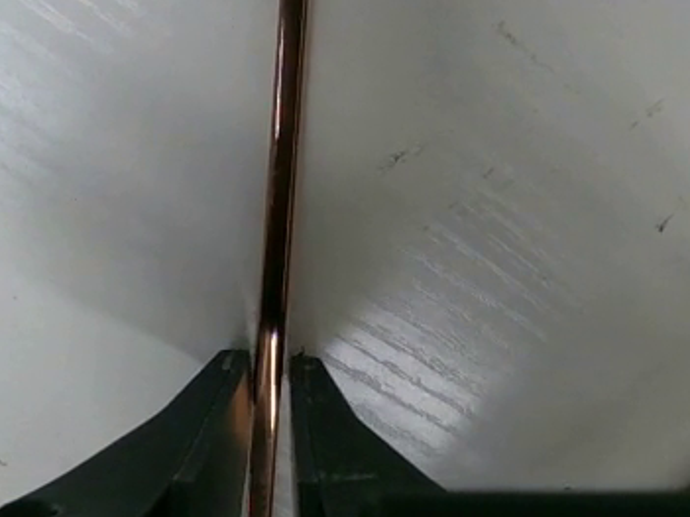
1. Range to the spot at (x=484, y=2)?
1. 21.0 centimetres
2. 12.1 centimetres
2.
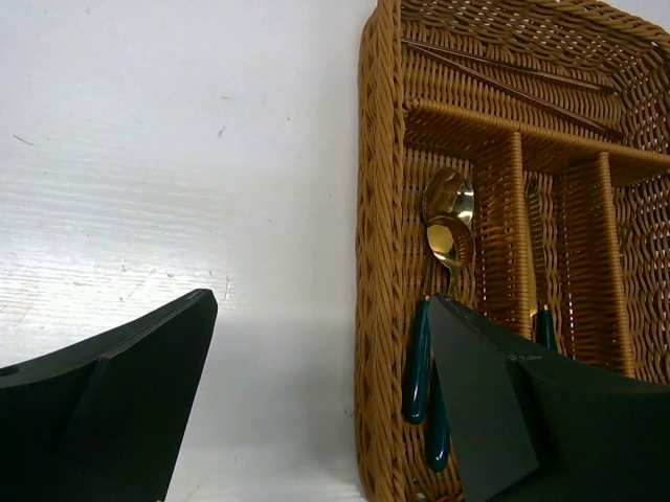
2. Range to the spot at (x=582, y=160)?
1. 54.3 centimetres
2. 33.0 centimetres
2.
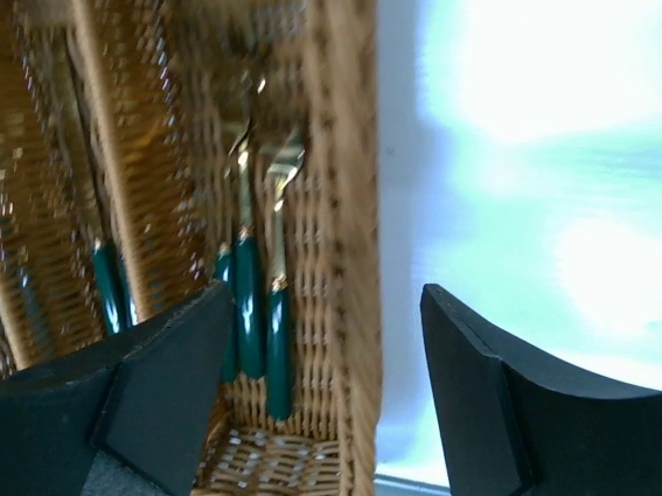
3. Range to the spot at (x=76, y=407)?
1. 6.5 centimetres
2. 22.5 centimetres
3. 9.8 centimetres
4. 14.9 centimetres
1.
